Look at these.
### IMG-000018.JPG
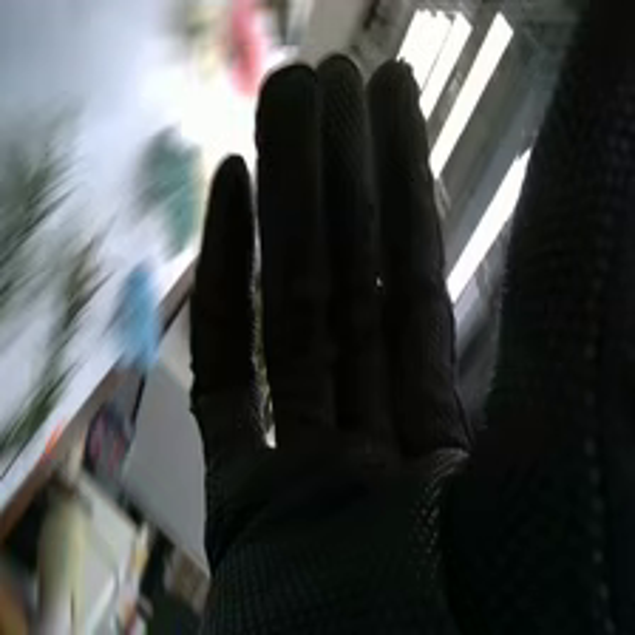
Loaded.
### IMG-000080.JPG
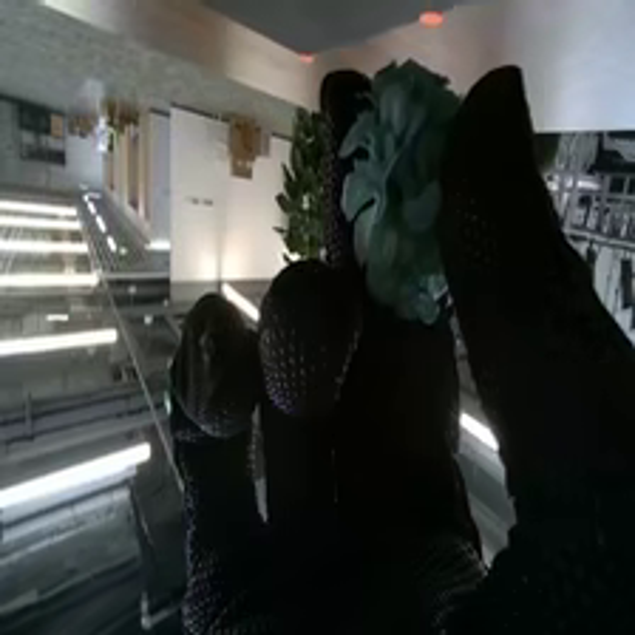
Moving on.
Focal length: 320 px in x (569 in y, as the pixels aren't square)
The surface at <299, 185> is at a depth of 2858 mm.
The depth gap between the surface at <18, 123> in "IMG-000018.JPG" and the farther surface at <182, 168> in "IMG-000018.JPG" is 122 mm.
